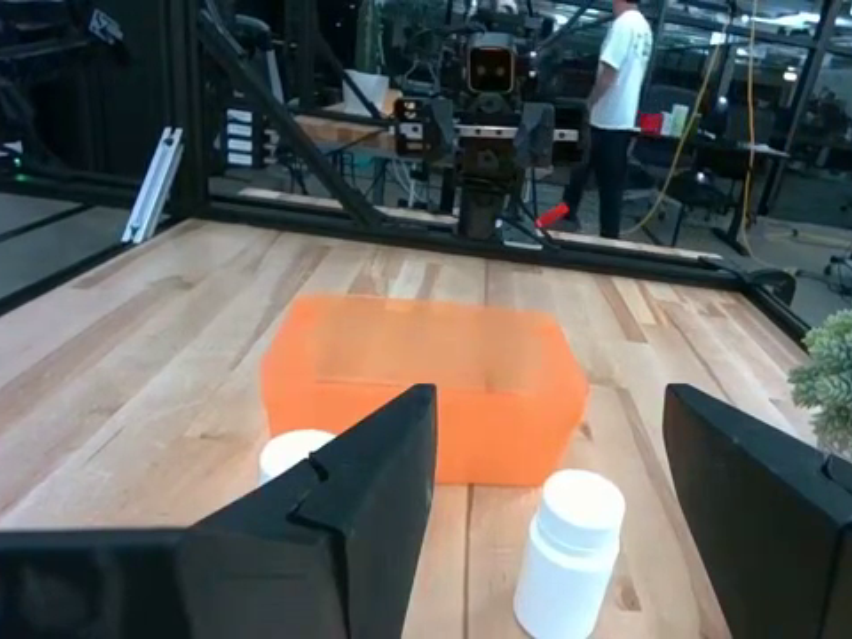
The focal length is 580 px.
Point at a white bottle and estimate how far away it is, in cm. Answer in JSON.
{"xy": [574, 529], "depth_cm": 23.1}
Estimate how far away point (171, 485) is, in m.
0.31
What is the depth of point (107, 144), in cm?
106.5
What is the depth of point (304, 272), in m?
0.61
